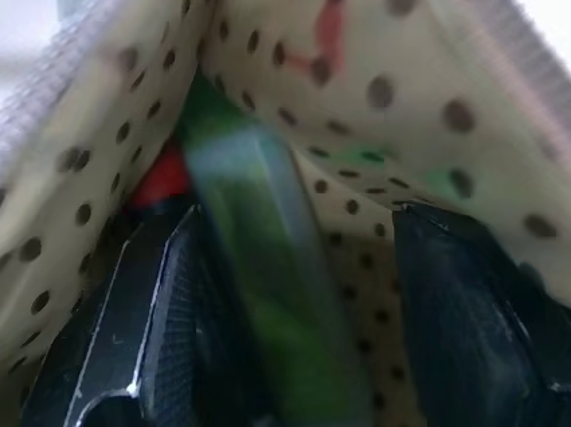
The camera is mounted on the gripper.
front-most of the spot at [243, 40], the spot at [319, 297]: the spot at [243, 40]
the green-capped marker at [264, 278] depth (from camera): 104 millimeters
the spot at [368, 133] distance from viewpoint: 73 millimeters
spatial distance the green-capped marker at [264, 278] to the spot at [368, 133]: 42 millimeters
point-to-point distance the spot at [496, 290]–the spot at [327, 148]: 37 millimeters
the spot at [496, 290] z-depth: 68 millimeters
the spot at [568, 382]–the spot at [243, 40] distance: 63 millimeters
